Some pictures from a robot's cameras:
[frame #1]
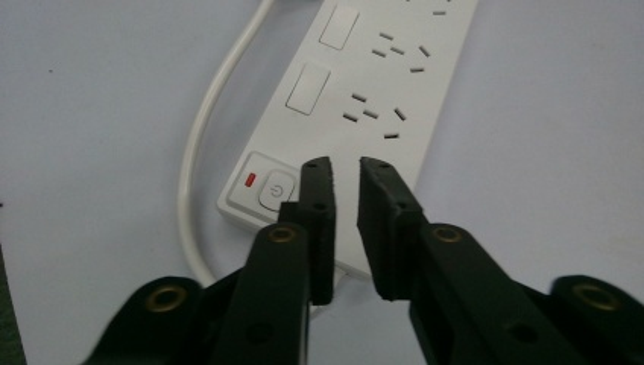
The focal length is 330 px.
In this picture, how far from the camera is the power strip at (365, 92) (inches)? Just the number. 6.9
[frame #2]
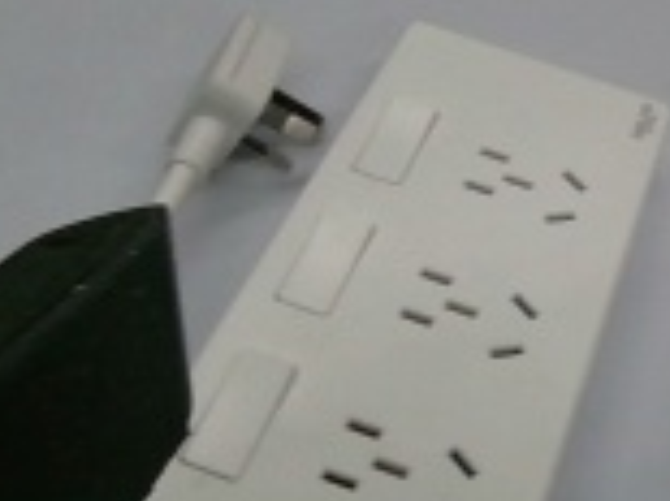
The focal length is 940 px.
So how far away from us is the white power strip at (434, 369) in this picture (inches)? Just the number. 8.6
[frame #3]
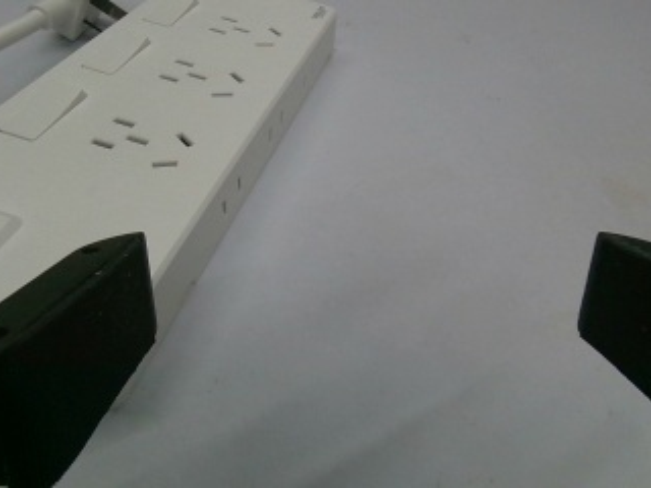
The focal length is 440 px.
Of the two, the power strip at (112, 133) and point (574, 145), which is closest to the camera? power strip at (112, 133)
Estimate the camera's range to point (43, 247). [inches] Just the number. 4.8
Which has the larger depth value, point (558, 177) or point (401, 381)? point (558, 177)
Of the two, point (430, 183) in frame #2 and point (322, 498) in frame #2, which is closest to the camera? point (322, 498) in frame #2
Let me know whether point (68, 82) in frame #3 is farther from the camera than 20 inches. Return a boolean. False
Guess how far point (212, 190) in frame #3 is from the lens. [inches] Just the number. 5.6
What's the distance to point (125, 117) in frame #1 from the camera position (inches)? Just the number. 7.3
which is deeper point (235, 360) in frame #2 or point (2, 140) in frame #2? point (2, 140) in frame #2
